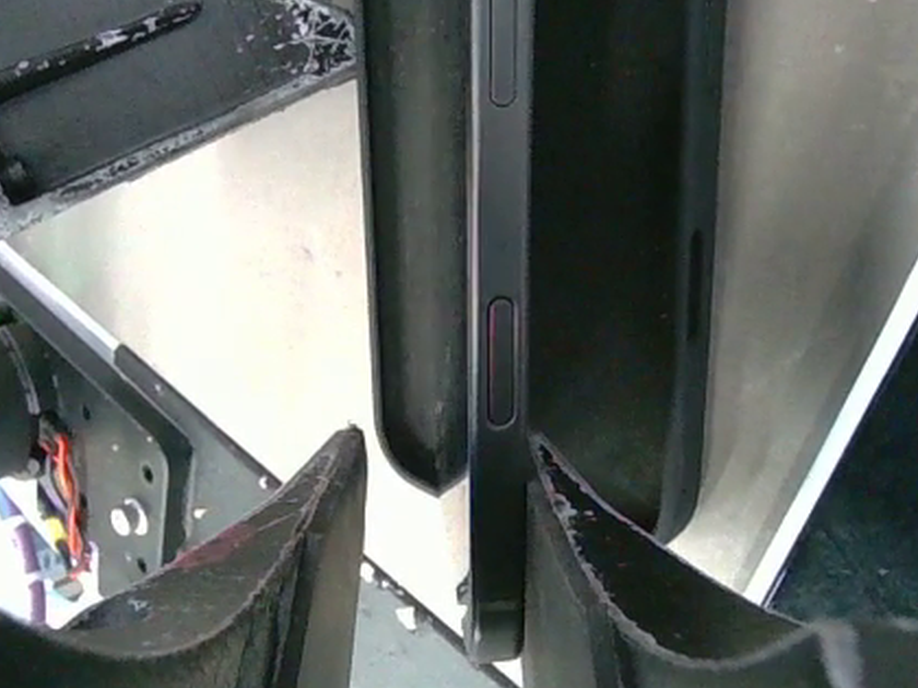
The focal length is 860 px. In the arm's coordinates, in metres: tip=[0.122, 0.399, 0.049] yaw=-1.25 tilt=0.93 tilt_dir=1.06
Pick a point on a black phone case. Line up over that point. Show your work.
Black phone case: pixel (628, 27)
Where the gripper would land: (534, 408)
Gap right in the picture ~ 0.015 m
Gap up in the picture ~ 0.071 m
Picture right, in the arm's axes = (cos(yaw), sin(yaw)) = (cos(-1.25), sin(-1.25)) = (0.315, -0.949)
Picture up, in the arm's axes = (-sin(yaw), cos(yaw)) = (0.949, 0.315)
Move = gap right * picture right + gap up * picture up = 0.015 * (0.315, -0.949) + 0.071 * (0.949, 0.315) = (0.072, 0.008) m
Goal = tip + move = (0.122, 0.399) + (0.072, 0.008) = (0.194, 0.407) m
Distance to move = sqrt(0.072**2 + 0.008**2) = 0.072 m
Already lined up (within 0.02 m)? 0.072 >= 0.02, so no
